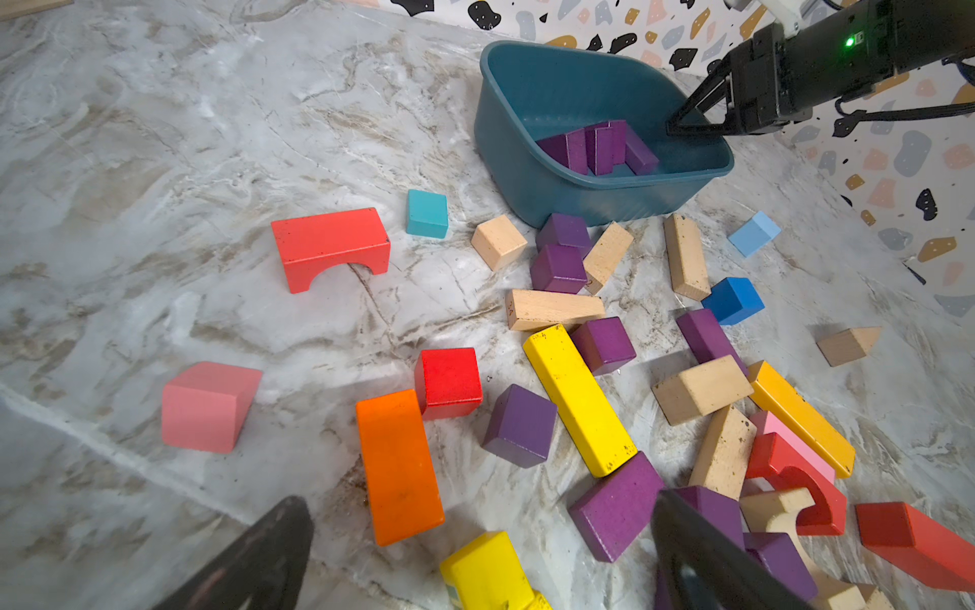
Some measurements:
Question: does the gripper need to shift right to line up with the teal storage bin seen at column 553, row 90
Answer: Yes.

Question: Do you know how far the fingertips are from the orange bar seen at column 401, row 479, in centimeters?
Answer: 6.9 centimeters.

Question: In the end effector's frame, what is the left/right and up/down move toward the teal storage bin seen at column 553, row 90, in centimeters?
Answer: 7.4 centimeters right, 12.0 centimeters up.

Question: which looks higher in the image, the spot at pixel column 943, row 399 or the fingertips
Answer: The spot at pixel column 943, row 399.

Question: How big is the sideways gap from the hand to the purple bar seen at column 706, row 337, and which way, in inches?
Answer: 7.0 inches right.

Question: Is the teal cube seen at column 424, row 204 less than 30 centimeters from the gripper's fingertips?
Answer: Yes.

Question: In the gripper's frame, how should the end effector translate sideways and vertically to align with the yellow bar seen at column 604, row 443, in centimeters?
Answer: 7.2 centimeters right, 6.8 centimeters down.

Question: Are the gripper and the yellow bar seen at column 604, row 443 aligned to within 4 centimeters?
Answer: No.

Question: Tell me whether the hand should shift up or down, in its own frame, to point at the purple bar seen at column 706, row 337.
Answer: Down.

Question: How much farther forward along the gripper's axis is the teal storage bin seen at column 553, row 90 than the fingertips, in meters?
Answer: 0.353 meters.

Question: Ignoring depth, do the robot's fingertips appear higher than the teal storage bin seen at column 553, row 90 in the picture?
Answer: No.

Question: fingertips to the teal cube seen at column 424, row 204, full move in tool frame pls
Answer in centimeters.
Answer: 4.2 centimeters left, 4.2 centimeters up, 18.7 centimeters forward.

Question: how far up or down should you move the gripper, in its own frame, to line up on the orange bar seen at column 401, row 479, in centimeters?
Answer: 4.1 centimeters down.

